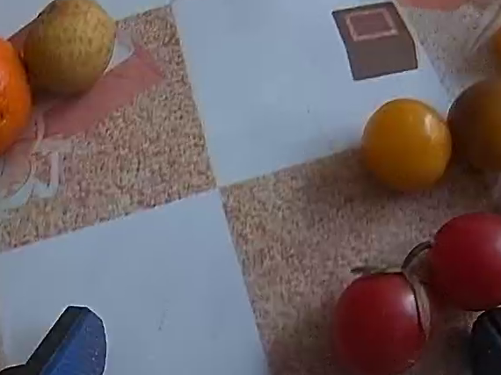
From the image, the width of the small round yellow tomato at (405,147) is estimated at 2.1 centimeters.
The red cherry tomato at (479,258) sits 10.7 centimeters from the camera.
